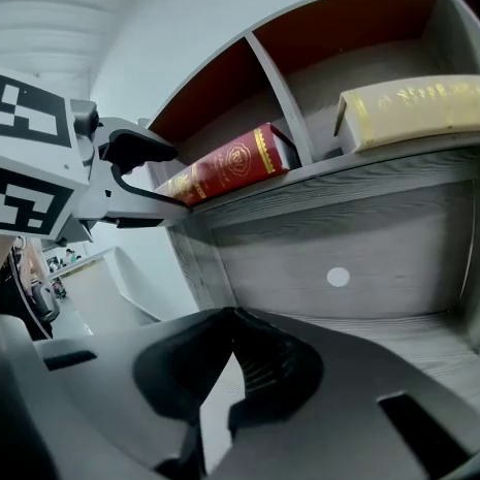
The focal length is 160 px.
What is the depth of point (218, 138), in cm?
34.2
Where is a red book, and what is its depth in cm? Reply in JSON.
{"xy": [224, 171], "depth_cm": 16.7}
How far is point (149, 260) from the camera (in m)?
0.755
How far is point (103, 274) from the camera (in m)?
0.725
